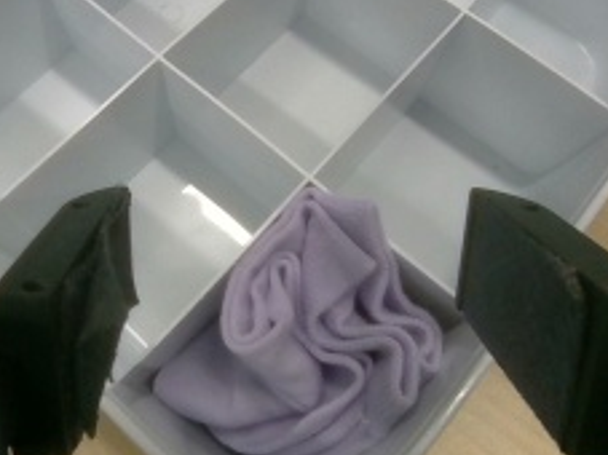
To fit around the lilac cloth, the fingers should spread 2 inches.
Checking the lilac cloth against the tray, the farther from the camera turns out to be the tray.
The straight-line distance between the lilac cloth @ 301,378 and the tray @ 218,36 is 5 inches.
